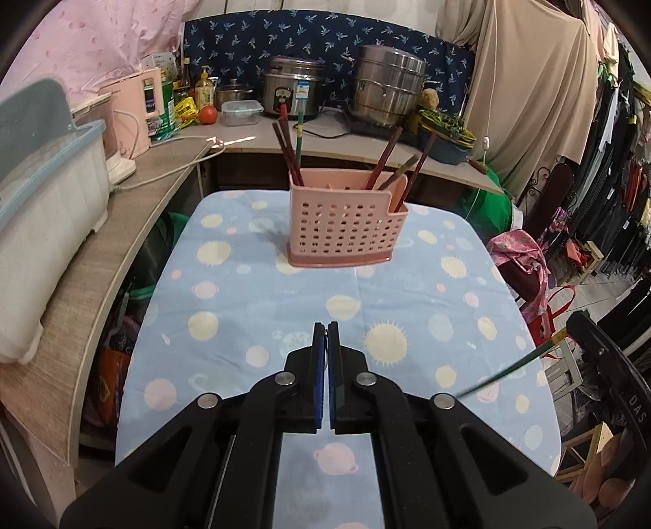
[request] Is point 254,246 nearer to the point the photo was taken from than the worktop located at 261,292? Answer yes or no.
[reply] no
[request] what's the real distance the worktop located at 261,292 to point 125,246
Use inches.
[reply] about 9.2 in
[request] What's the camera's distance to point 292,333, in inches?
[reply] about 12.7 in
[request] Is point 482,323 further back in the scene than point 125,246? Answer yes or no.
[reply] yes
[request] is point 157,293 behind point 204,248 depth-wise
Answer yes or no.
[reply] no
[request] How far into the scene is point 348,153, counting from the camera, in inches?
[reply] about 27.2 in
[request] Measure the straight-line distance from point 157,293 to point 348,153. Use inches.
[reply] about 24.3 in
